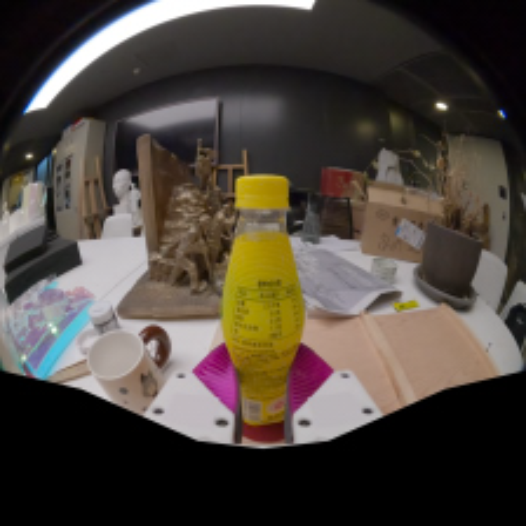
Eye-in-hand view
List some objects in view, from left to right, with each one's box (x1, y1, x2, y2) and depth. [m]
- white mug: [87, 326, 171, 413]; 0.205 m
- small glass jar: [89, 301, 120, 333]; 0.278 m
- white mannequin head: [113, 169, 132, 202]; 1.873 m
- bronze sculpture: [117, 136, 235, 319]; 0.486 m
- red box: [319, 167, 362, 197]; 1.834 m
- cardboard box: [362, 183, 444, 263]; 0.663 m
- small glass jar: [371, 258, 397, 284]; 0.513 m

